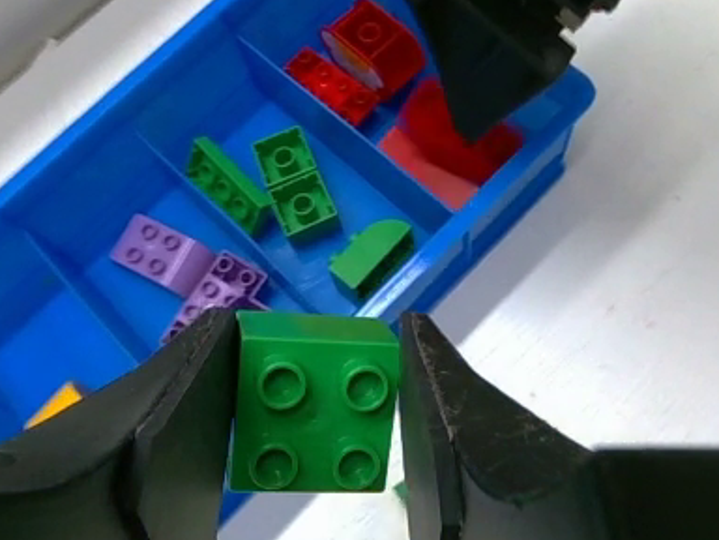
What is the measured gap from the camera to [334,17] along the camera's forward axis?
47.2 cm

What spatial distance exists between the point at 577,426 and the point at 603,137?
0.565 ft

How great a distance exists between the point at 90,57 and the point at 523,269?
0.33 meters

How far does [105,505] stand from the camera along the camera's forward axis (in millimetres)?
69

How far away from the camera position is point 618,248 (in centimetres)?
41.8

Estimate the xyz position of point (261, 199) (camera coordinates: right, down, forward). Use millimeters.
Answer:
(-56, -40, 417)

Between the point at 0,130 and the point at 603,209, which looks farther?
the point at 0,130

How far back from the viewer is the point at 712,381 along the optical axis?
38.9 centimetres

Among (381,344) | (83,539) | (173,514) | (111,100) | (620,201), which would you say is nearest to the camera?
(83,539)

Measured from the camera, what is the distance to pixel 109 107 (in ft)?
1.27

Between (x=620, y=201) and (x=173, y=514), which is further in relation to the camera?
(x=620, y=201)

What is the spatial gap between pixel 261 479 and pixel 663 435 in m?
0.30

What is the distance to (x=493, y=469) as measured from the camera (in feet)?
0.23

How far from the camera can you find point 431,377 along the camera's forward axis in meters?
0.11

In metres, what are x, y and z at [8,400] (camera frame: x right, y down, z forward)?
(-0.206, 0.076, 0.428)

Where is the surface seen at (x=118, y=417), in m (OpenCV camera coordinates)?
(-0.029, 0.018, 0.090)

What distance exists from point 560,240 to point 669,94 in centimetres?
11.7

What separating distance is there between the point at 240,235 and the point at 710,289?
0.26 meters

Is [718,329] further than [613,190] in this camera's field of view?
No

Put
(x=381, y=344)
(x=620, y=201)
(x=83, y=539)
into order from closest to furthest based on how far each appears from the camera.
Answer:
(x=83, y=539)
(x=381, y=344)
(x=620, y=201)

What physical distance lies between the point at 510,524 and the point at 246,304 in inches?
14.54

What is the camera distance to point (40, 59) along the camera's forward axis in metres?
0.52

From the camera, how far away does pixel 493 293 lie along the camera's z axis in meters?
0.42
